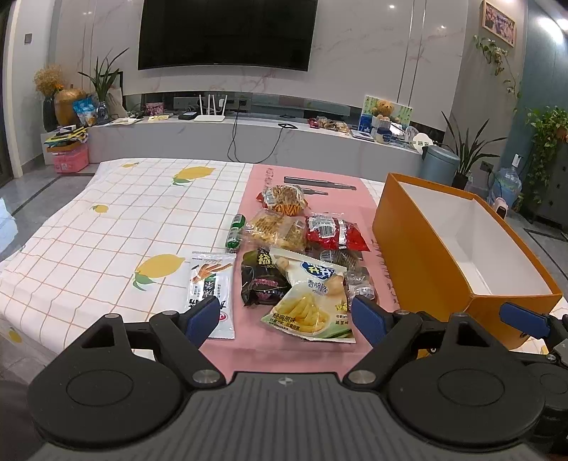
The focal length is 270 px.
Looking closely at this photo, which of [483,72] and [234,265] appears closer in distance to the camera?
[234,265]

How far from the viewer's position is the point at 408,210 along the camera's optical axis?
1.095 ft

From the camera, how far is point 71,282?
27.4 centimetres

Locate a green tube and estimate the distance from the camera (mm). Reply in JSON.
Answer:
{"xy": [235, 231], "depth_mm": 387}

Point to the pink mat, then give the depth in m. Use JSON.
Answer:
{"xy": [256, 354], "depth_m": 0.248}

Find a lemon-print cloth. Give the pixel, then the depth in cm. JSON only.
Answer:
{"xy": [106, 231], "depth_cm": 37.5}

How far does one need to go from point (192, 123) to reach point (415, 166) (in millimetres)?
1481

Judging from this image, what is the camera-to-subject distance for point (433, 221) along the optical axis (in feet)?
1.523

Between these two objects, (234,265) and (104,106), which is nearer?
(234,265)

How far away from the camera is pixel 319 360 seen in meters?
0.248

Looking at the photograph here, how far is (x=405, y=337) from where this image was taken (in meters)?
0.077

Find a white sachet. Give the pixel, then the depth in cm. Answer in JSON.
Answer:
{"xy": [211, 287], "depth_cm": 30.3}

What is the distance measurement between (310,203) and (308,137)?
1150 mm

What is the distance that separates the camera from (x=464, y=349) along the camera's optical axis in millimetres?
61

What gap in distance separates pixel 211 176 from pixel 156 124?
124.8 cm

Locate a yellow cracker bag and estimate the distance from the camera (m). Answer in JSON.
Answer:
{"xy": [277, 228], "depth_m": 0.371}

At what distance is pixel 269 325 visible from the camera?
0.915ft

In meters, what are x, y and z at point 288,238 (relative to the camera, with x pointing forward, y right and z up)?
(0.361, 0.004, -0.001)

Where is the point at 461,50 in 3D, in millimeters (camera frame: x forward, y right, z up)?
(1289, 1336, 1426)

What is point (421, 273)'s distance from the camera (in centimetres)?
28.3

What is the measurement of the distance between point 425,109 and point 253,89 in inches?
49.83

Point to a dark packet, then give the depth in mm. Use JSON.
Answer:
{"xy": [261, 279], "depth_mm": 297}

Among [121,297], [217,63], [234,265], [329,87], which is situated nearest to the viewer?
[121,297]
